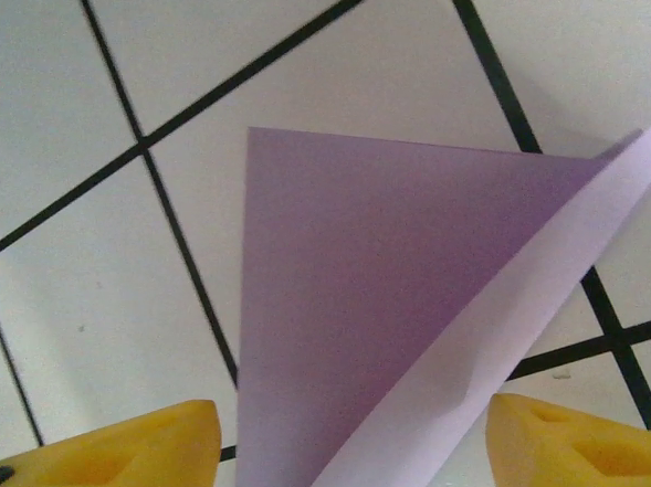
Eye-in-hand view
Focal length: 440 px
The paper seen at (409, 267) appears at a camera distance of 10.8 centimetres.
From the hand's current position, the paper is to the right.
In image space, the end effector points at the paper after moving up.
